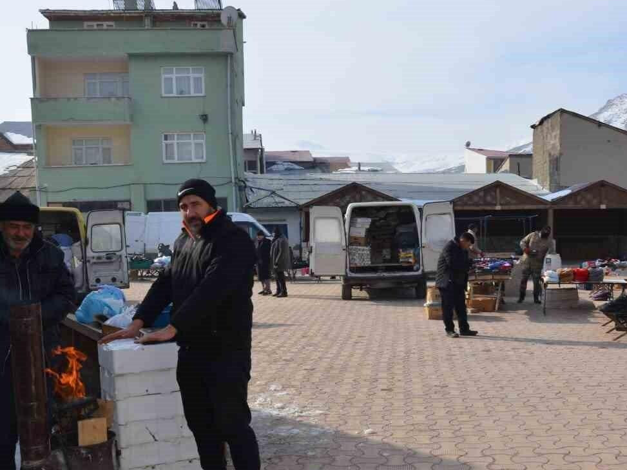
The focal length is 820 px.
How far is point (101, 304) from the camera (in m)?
6.320
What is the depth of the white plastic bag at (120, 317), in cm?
589.8
